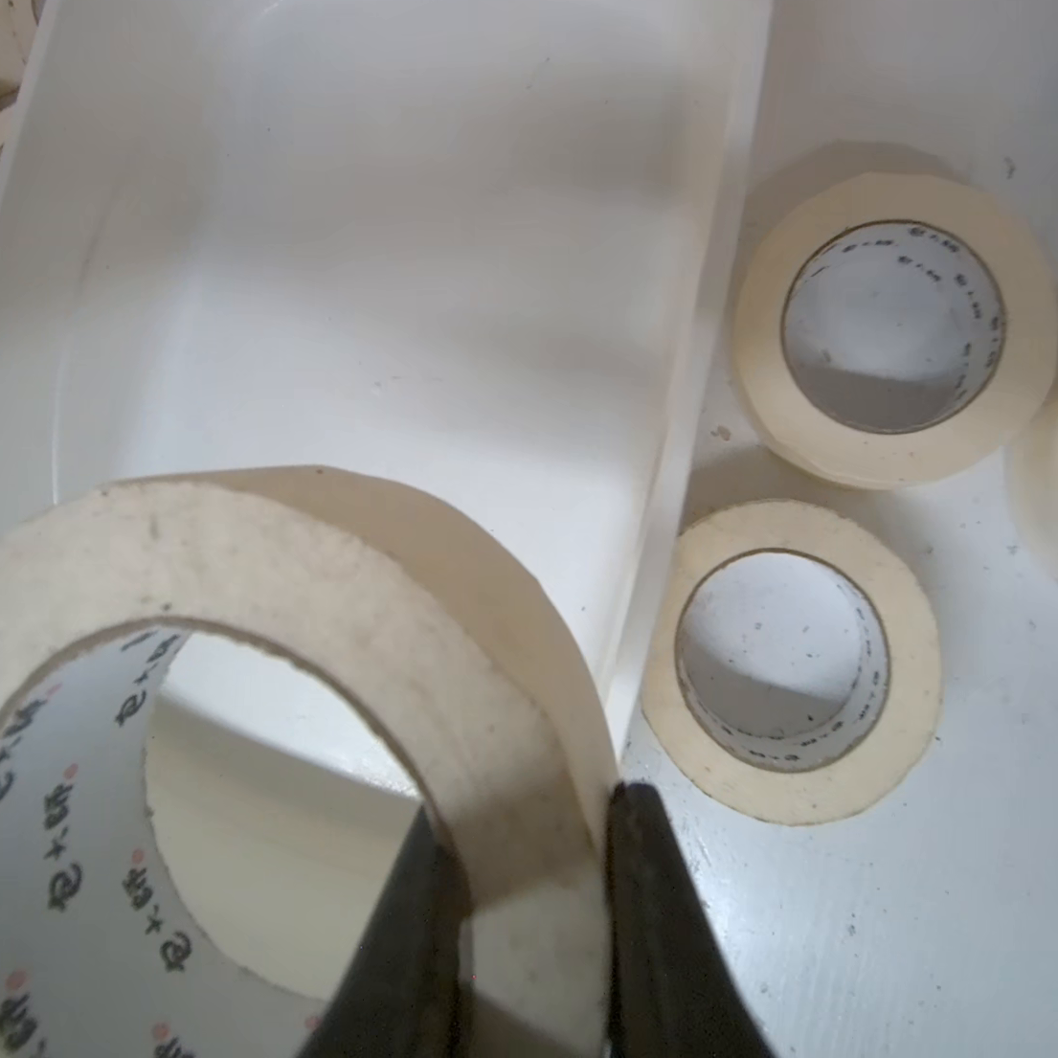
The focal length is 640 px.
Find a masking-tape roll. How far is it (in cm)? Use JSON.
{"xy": [901, 237], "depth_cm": 26.8}
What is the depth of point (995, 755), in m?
0.27
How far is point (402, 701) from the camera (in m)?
0.08
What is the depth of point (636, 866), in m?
0.08
